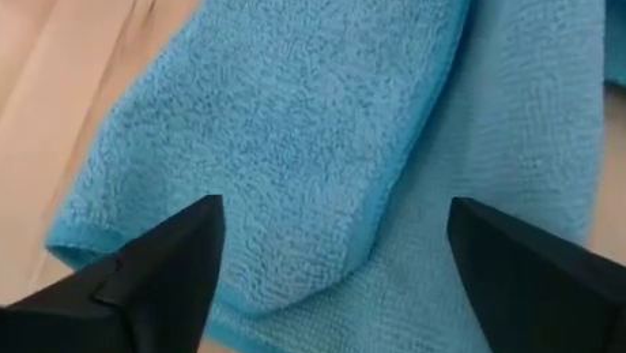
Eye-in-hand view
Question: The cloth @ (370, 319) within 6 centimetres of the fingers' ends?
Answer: Yes.

